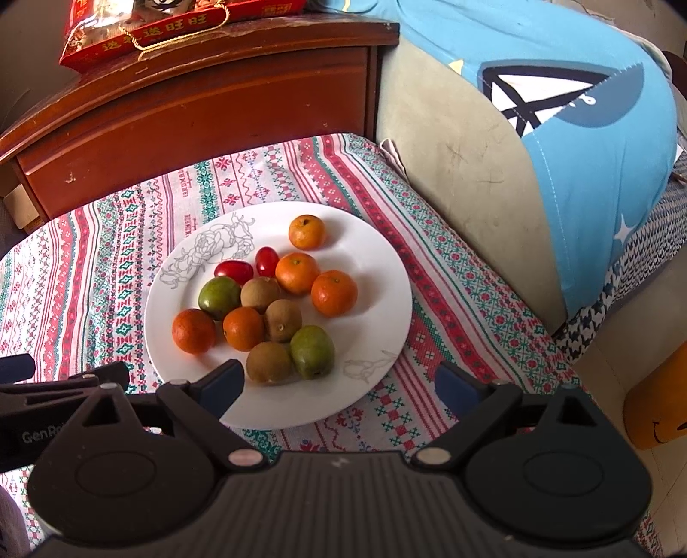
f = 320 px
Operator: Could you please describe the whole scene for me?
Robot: A white plate holding orange, green, brown and red produce sits on a colourful patterned cloth. Behind it is a reddish-brown wooden piece of furniture with a red package on top, and a blue printed fabric hangs at the right. The black gripper is visible along the bottom of the view.
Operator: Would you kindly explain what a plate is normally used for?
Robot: A plate is normally used for holding and serving food.
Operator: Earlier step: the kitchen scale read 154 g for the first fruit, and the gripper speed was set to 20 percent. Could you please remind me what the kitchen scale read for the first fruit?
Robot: The kitchen scale read 154 g for the first fruit.
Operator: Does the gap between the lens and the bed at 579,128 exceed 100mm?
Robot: Yes
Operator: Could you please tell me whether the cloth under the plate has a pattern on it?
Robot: Yes, the cloth under the plate is patterned.
